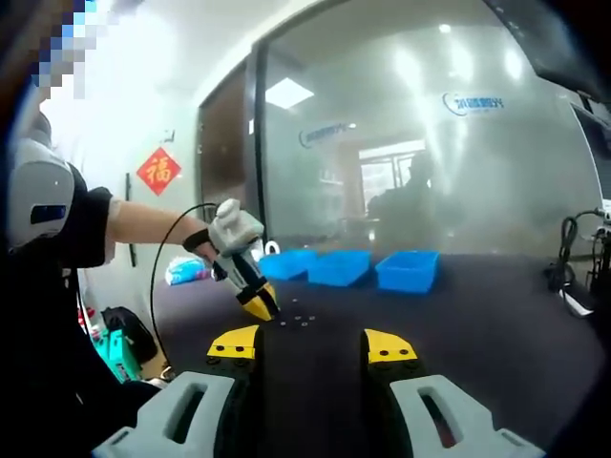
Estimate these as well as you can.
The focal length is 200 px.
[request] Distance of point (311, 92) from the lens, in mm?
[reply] 781 mm
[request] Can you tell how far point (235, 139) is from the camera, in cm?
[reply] 128.4 cm
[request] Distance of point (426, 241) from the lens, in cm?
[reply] 62.0 cm
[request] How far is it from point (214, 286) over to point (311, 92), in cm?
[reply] 90.4 cm
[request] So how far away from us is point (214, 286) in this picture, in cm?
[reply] 50.5 cm
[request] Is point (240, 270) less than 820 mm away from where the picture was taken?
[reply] Yes
